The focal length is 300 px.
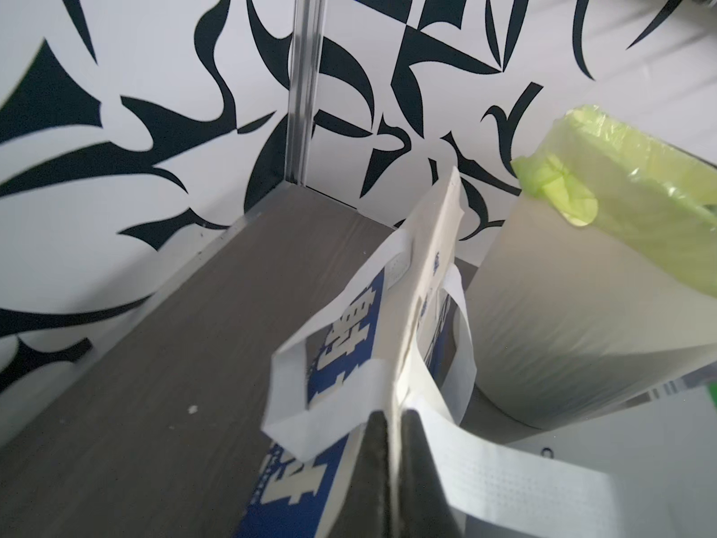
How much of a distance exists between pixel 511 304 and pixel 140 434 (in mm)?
382

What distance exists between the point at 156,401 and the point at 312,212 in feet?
1.143

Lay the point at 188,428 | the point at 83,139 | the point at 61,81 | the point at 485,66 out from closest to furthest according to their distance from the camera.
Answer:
the point at 61,81 < the point at 83,139 < the point at 188,428 < the point at 485,66

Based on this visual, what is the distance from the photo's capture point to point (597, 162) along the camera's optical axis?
0.699ft

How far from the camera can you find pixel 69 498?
26.4cm

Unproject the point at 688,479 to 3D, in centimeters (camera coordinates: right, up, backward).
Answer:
(12.6, -7.6, -10.5)

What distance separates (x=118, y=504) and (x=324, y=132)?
0.551 m

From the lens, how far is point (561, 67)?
408 millimetres

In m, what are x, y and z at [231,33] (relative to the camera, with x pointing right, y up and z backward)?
(-0.152, 0.268, -0.373)

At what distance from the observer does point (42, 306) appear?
0.967 ft

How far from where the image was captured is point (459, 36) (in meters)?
0.430

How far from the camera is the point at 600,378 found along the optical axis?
27.6cm

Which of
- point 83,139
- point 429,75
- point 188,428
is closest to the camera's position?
point 83,139

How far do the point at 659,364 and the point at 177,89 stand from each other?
535 mm

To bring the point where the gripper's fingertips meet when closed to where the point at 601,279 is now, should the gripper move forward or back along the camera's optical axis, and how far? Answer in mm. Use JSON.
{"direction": "forward", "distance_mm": 139}

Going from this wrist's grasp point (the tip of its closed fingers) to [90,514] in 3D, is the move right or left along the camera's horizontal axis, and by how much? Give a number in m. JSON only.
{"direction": "left", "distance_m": 0.214}

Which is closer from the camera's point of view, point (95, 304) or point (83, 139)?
point (83, 139)

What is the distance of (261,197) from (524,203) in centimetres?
45.9

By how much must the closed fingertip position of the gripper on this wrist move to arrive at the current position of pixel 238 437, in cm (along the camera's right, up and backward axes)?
(-12.5, -10.5, -21.4)

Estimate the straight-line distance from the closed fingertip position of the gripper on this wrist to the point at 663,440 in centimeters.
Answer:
12.3

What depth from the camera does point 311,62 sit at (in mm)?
508

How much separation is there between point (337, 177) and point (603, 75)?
0.475 m

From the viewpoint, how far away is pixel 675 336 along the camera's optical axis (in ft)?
0.727

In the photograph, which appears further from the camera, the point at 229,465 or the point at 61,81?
the point at 229,465

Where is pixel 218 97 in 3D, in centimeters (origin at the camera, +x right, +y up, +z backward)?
(-17.5, 20.4, -39.6)

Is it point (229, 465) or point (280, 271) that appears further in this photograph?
point (280, 271)

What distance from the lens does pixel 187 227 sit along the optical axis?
1.399 ft
